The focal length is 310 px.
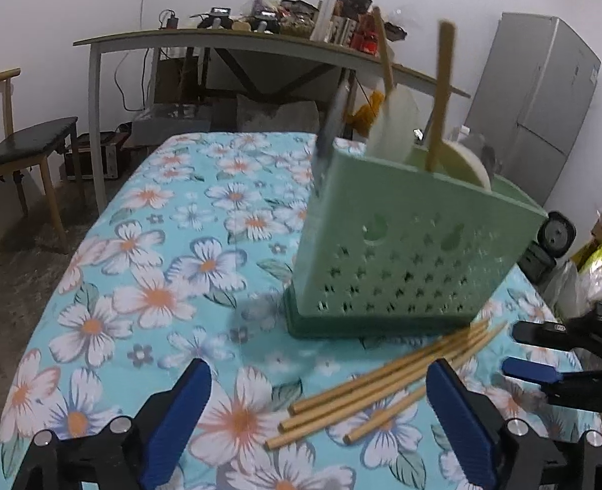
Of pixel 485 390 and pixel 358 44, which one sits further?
pixel 358 44

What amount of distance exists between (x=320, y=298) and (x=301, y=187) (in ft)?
0.791

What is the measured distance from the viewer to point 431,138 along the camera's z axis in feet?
0.468

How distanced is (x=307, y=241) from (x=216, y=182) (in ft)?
0.770

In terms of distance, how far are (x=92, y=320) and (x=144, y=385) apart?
71mm

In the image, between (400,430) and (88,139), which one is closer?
(400,430)

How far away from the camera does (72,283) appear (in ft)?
0.690

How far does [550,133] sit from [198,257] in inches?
88.59

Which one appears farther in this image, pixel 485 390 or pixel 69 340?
pixel 485 390

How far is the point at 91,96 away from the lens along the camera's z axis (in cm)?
73.7

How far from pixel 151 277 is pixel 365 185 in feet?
0.608

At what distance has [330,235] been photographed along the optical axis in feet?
0.576

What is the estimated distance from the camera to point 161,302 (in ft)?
0.711

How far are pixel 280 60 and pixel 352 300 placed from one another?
1.738 meters

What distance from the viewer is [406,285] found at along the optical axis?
0.211 meters

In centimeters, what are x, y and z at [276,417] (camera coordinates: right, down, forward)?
(-1.6, 10.3, 16.4)

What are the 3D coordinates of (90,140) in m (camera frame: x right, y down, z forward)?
(-0.725, -0.386, 0.831)

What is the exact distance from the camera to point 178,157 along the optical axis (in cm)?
44.2

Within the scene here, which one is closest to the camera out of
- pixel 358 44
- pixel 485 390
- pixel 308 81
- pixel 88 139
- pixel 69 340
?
pixel 69 340

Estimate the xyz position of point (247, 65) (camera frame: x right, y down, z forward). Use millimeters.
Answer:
(-318, -1056, 1544)

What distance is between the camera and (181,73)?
51.89 inches

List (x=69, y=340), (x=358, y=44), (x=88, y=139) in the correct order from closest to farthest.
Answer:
(x=69, y=340), (x=358, y=44), (x=88, y=139)

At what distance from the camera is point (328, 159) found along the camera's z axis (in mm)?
162
